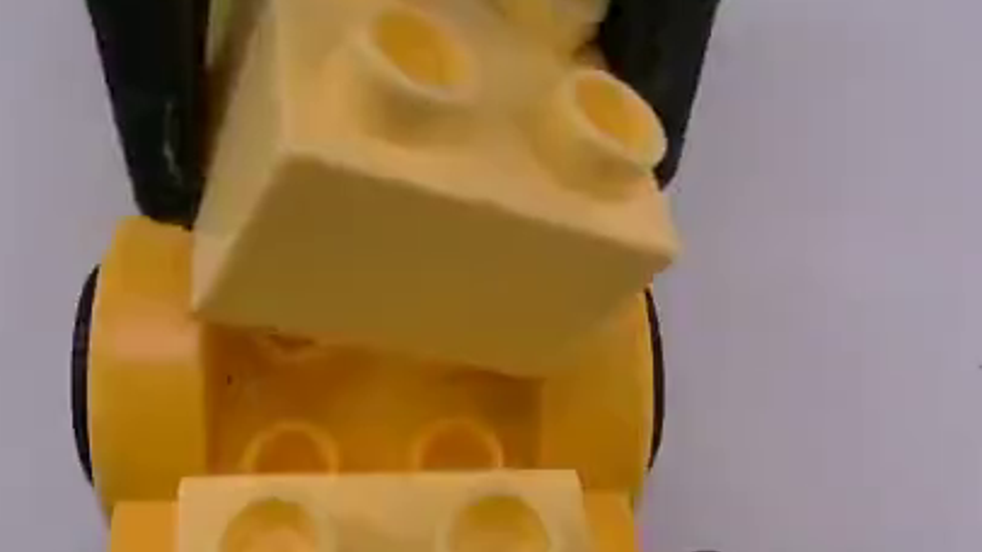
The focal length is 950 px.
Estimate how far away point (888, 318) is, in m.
0.14
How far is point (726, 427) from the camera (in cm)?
12.4
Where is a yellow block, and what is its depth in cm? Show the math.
Location: (431, 262)
Endpoints: (222, 87), (662, 154)
Span in pixels = √((662 - 222)² + (154 - 87)²) = 445 px
Actual span ≈ 3.4 cm
Depth = focal length × actual span / span in pixels = 950 × 3.4 / 445 = 7.3 cm
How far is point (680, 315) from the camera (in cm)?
13.5
